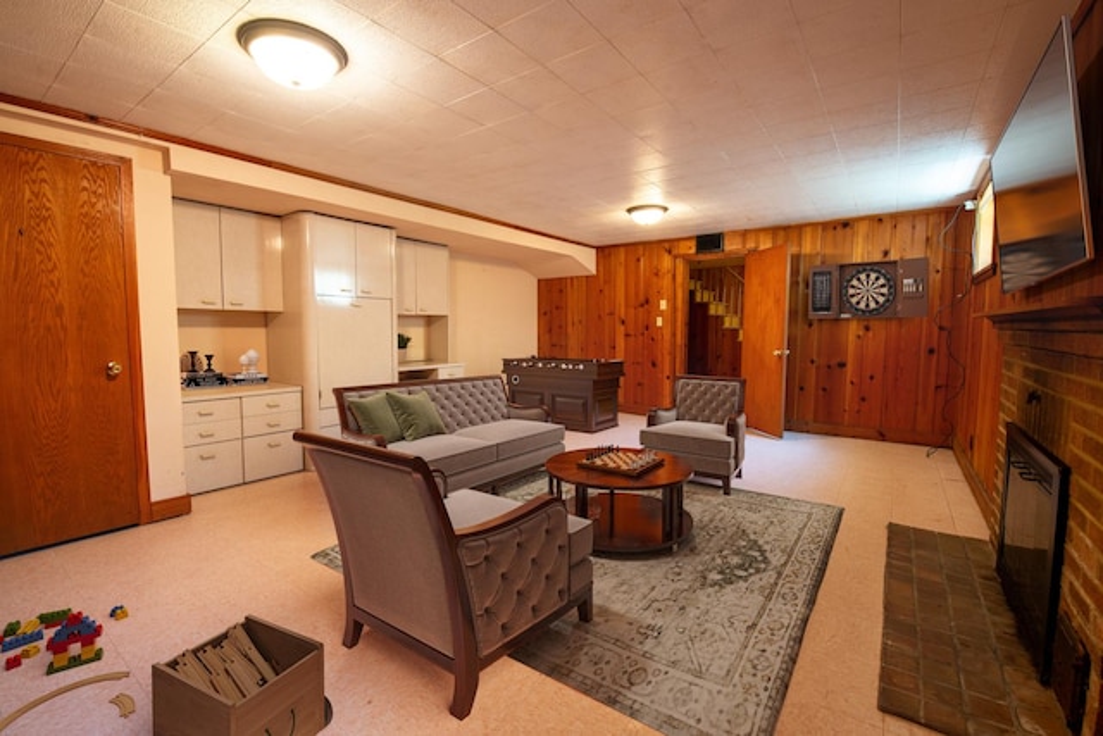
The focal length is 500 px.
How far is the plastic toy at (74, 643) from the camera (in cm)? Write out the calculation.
Endpoints: (74, 612), (74, 667)
Actual size ≈ 22.4 cm
Size in pixels = 667 - 612 = 55 px
Distance = focal length × actual size / size in pixels = 500 × 22.4 / 55 = 203.6 cm
